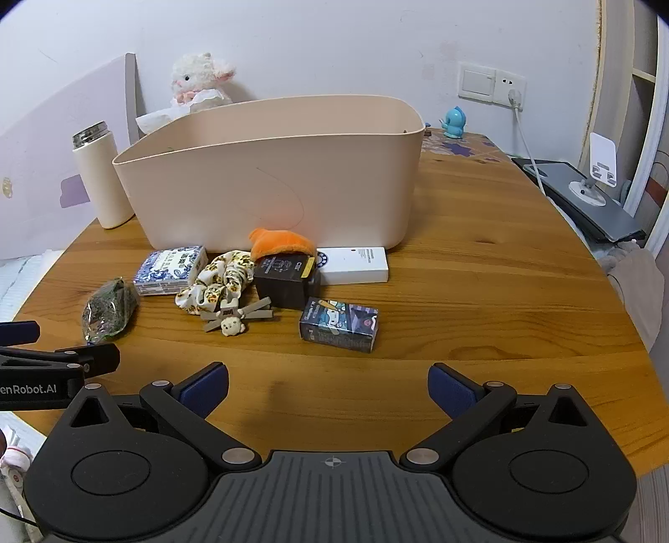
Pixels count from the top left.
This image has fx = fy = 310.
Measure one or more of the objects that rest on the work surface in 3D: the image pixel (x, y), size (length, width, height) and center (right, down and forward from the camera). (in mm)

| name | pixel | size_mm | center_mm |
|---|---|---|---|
| black box | [344, 325] | [47, 22, 23] | [4, 38, 202] |
| bear hair clip | [229, 318] | [53, 18, 19] | [-69, 34, 213] |

